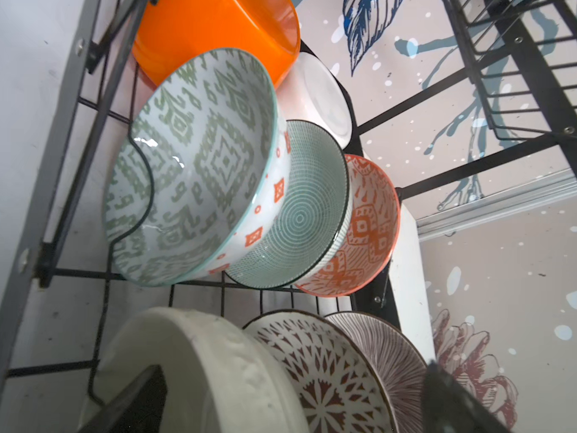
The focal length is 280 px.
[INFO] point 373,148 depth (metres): 0.619
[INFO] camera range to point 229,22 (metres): 0.193
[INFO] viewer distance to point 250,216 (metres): 0.112
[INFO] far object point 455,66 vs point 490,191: point 490,191
